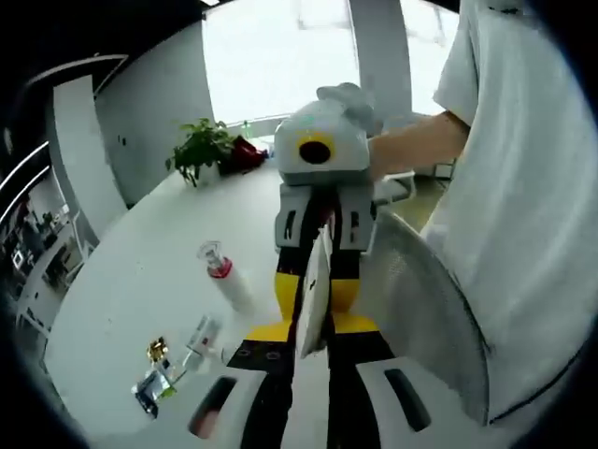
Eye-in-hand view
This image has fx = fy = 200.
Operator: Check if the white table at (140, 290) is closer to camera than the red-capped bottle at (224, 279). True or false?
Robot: false
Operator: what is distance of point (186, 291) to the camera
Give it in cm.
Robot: 41.3
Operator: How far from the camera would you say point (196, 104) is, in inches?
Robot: 75.4
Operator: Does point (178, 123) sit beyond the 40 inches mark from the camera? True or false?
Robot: true
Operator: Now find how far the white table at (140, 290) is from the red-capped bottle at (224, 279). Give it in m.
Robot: 0.384
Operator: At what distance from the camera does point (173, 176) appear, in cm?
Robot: 124.9
